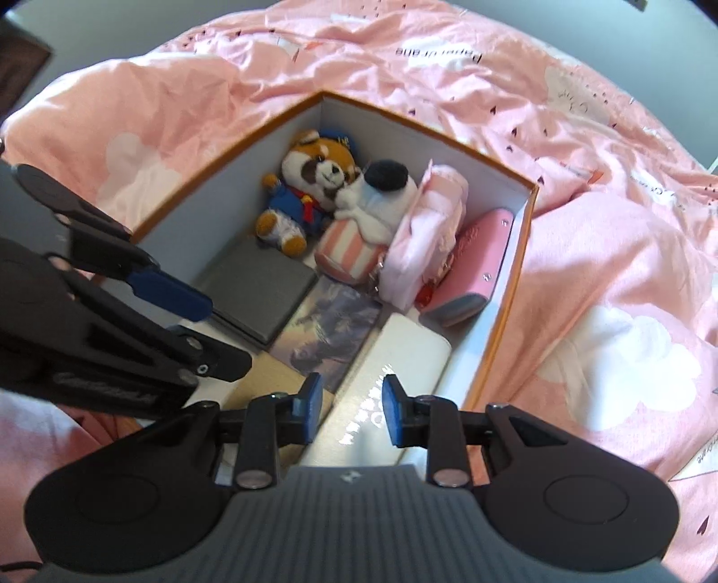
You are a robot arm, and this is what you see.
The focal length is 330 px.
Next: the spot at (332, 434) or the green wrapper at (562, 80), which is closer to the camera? no green wrapper in view
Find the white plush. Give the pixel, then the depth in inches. (373, 211), 10.2in
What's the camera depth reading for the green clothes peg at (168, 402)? green clothes peg not visible
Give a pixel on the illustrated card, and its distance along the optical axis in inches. (328, 327), 10.2in
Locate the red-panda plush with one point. (310, 188)
